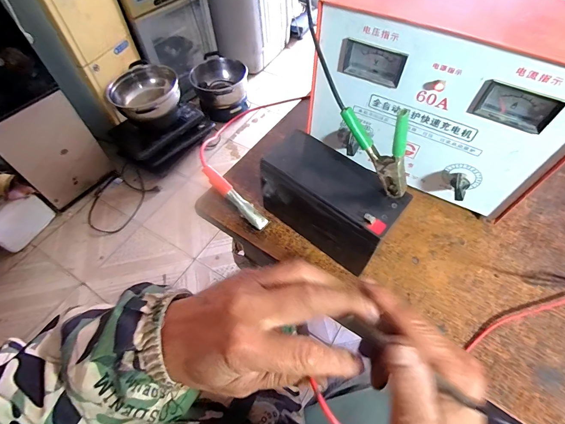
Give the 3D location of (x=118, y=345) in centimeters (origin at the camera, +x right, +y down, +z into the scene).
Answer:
(-12.3, 9.9, 24.6)

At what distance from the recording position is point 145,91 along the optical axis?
136.6 cm

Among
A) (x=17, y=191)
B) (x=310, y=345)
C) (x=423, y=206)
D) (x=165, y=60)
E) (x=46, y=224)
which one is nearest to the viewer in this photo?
(x=310, y=345)

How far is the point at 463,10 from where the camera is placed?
0.285 m

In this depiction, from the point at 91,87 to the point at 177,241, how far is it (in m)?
0.692

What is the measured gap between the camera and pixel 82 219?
1365mm

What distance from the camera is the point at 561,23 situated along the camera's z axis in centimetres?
27.3

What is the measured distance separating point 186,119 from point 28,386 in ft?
4.266

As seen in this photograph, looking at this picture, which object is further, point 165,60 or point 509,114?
point 165,60

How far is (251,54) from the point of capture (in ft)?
5.880

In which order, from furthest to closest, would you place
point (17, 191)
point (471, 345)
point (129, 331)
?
point (17, 191), point (471, 345), point (129, 331)

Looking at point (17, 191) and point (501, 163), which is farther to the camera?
point (17, 191)

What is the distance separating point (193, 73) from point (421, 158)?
1480 mm

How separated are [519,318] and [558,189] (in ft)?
0.693

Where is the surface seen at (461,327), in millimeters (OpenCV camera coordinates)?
(192, 123, 351)

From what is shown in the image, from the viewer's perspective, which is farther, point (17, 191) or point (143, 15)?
point (143, 15)

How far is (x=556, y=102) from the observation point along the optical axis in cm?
27.3

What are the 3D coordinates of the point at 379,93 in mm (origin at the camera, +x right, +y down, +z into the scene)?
(106, -130, 352)

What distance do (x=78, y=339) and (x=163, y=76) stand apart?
47.31 inches

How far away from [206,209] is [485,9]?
14.53 inches

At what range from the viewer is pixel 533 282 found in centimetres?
37.8

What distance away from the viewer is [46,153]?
47.87 inches

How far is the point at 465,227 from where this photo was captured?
413 millimetres
